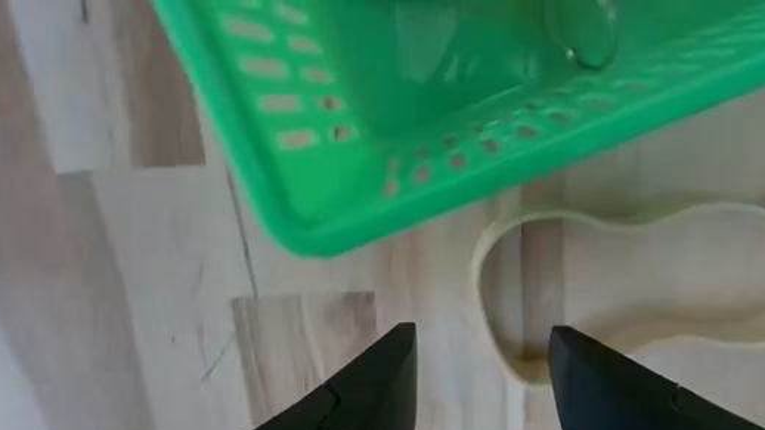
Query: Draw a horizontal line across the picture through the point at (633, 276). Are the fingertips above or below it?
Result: below
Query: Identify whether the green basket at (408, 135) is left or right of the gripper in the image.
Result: left
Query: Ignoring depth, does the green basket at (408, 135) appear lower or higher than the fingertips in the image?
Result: higher
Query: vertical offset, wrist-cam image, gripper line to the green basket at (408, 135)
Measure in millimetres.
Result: up 45
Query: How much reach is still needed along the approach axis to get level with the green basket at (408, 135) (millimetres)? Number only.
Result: 36
